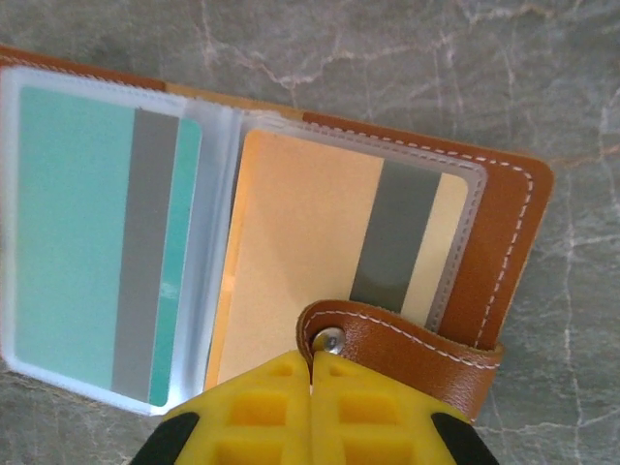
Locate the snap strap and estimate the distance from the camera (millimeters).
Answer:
[407,339], 86 millimeters

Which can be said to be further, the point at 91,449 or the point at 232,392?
the point at 91,449

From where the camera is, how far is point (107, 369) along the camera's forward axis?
115mm

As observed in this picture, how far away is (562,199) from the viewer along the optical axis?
0.082m

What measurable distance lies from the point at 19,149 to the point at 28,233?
0.025 meters

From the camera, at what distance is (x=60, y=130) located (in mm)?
102

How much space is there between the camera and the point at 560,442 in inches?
3.57

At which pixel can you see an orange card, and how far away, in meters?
[300,262], 0.094 meters

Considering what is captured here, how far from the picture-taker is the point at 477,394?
8.4 centimetres

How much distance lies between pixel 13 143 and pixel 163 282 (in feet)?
0.193

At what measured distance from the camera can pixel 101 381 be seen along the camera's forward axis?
117 mm

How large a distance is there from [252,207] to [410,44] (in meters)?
0.054

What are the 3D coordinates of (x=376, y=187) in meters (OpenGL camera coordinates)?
(0.014, 0.009, -0.086)

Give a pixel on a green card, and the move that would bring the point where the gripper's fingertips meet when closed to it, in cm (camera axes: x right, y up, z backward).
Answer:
(97, 232), offset (-6.1, 3.4, -1.3)

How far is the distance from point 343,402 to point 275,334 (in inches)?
1.36

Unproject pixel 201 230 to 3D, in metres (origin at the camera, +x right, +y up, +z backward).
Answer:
(-0.030, 0.000, -0.099)

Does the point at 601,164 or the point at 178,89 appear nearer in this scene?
the point at 601,164

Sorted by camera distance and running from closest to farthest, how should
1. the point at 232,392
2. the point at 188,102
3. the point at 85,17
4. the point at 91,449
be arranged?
the point at 232,392 → the point at 188,102 → the point at 85,17 → the point at 91,449

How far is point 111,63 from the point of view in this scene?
0.116m

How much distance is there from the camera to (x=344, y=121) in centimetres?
8.8
